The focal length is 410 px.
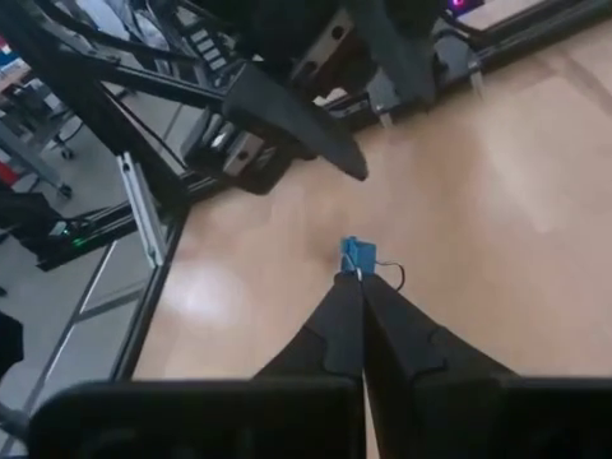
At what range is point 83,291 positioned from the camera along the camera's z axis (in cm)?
255.4

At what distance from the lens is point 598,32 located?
40.6cm

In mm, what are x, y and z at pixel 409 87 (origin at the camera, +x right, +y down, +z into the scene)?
(36, -49, 141)

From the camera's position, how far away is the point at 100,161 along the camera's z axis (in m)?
3.900

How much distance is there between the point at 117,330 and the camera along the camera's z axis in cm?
207.2

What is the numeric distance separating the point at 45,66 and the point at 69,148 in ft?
14.485

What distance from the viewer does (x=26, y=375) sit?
2217mm

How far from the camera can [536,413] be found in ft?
0.112

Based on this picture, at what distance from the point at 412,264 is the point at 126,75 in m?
0.375

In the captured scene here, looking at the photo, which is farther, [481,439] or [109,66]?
[109,66]

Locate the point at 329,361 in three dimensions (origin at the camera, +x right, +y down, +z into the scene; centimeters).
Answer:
(0.4, 2.0, 6.2)

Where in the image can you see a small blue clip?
(356, 255)

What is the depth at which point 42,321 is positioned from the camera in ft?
8.328

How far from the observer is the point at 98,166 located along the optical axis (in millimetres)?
3788

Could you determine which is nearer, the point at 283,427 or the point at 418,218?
the point at 283,427

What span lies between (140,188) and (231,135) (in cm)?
34.5

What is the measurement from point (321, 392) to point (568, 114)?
404 mm

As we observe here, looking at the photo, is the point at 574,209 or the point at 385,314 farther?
the point at 574,209
